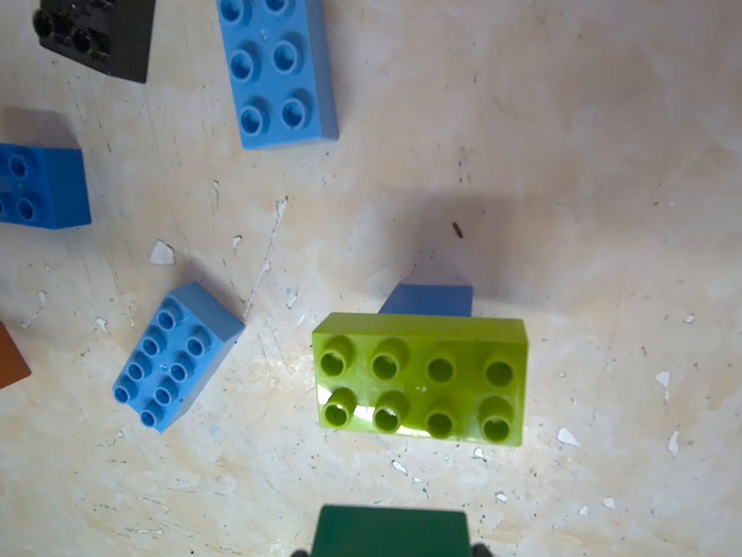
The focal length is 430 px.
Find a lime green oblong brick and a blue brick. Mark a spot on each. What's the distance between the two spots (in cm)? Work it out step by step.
Lime green oblong brick: at (421, 381), depth ≈ 12.7 cm
Blue brick: at (427, 300), depth ≈ 16.3 cm
Offset in the image plane ≈ 2.6 cm
Depth offset = 16.3 - 12.7 = 3.6 cm
Distance = √(offset in the image plane² + depth offset²) = √(2.6² + 3.6²) = 4.4 cm
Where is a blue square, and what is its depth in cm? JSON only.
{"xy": [37, 184], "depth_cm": 18.1}
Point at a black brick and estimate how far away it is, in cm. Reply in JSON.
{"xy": [95, 19], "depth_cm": 15.6}
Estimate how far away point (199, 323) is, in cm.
18.5
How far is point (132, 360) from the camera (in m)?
0.194
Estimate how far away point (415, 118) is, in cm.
16.0
